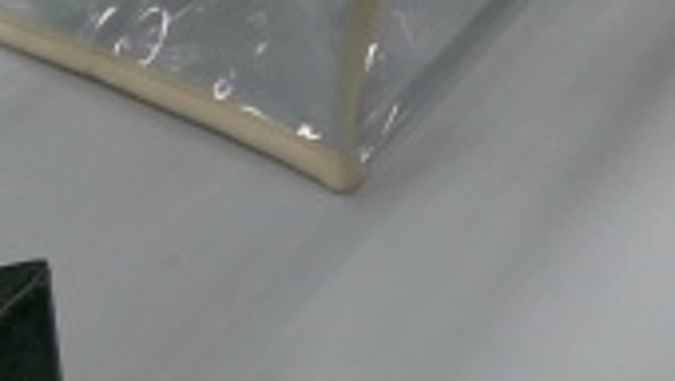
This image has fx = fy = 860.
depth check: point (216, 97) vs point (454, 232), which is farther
point (216, 97)
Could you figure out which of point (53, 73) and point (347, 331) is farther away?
point (53, 73)
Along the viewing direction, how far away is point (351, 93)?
26.4 cm
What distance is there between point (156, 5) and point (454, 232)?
15.9 cm
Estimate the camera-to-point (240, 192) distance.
27.5 cm
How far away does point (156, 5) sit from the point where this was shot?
34.1 cm
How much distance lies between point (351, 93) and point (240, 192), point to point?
4.7 cm
